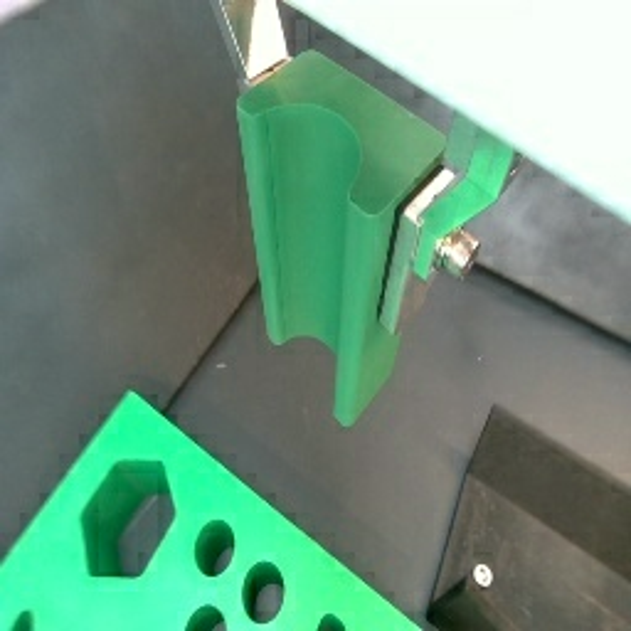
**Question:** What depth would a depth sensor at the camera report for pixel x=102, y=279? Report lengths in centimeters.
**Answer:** roughly 26.6 cm

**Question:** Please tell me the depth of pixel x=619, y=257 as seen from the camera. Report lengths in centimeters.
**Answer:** roughly 30.9 cm

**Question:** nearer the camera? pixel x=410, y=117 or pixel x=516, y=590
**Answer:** pixel x=410, y=117

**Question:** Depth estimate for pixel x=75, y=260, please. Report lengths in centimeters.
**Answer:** roughly 25.6 cm

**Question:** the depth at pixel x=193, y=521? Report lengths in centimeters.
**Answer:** roughly 21.1 cm

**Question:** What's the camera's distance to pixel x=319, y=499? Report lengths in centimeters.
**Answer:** roughly 26.5 cm

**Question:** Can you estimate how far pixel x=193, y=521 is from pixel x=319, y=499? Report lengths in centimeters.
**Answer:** roughly 9.0 cm

